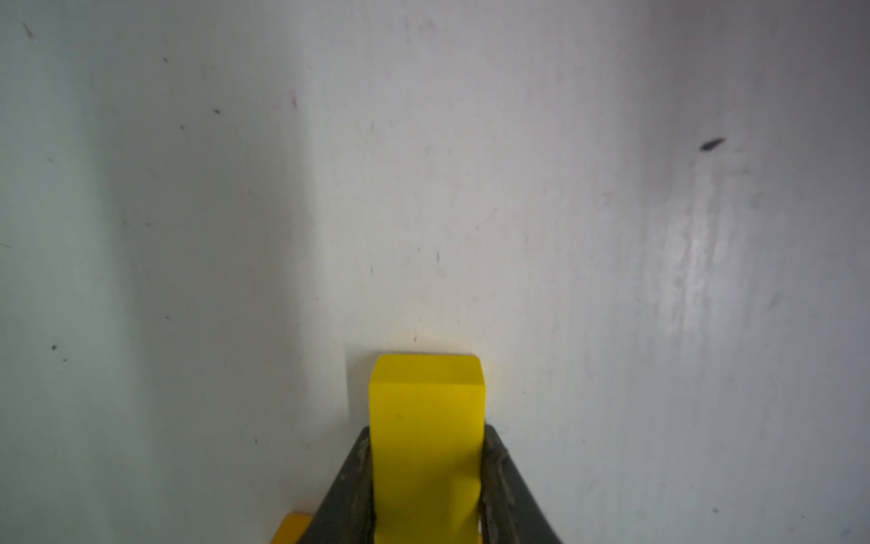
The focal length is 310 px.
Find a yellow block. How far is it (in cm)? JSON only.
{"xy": [427, 391], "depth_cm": 7.7}
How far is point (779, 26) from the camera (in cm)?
6.3
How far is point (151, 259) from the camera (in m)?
0.095
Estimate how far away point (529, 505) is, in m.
0.064
